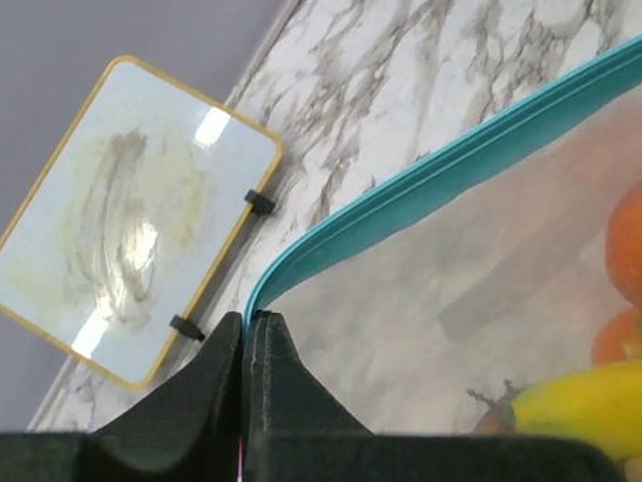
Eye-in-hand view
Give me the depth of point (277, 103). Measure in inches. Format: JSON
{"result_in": 28.3}
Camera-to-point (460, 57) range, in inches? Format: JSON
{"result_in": 22.5}
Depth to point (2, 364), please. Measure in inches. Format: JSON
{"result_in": 28.1}
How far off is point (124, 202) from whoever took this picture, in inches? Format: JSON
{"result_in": 24.2}
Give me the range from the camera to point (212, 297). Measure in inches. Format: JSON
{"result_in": 24.8}
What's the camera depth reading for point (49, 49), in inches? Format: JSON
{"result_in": 25.7}
